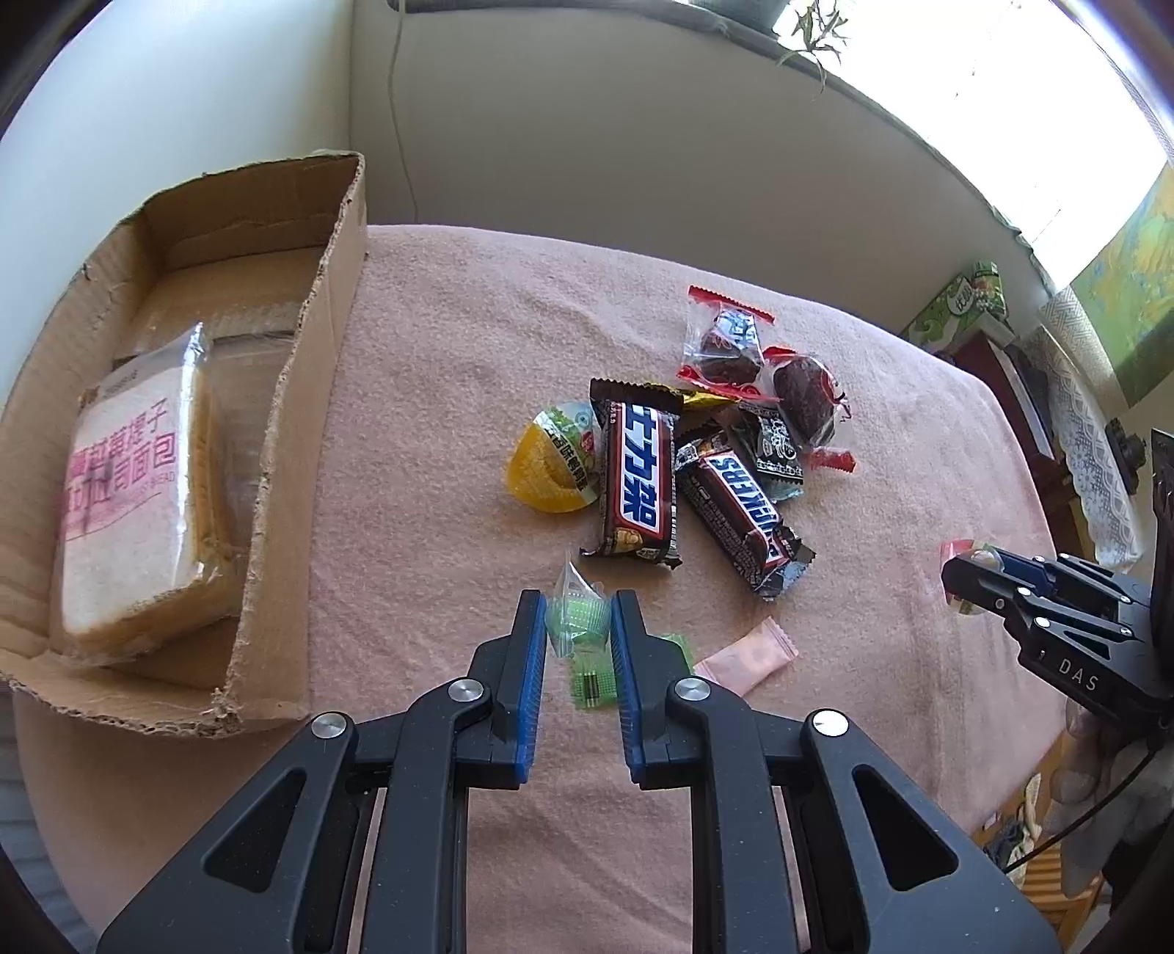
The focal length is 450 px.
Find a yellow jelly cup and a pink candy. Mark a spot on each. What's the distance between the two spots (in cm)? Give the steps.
Yellow jelly cup: pixel (549, 459), depth: about 17.2 cm
Pink candy: pixel (747, 655), depth: about 17.3 cm
Gap in the image plane: about 11.6 cm
Depth gap = 17.3 - 17.2 = 0.1 cm
Straight-line distance = sqrt(gap in the image plane^2 + depth gap^2) = sqrt(11.6^2 + 0.1^2) = 11.6 cm
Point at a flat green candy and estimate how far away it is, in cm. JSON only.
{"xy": [596, 679], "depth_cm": 11.5}
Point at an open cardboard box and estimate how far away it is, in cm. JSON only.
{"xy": [309, 353], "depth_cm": 13.2}
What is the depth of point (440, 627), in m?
0.154
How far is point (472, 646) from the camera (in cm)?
15.5
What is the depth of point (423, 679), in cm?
14.3
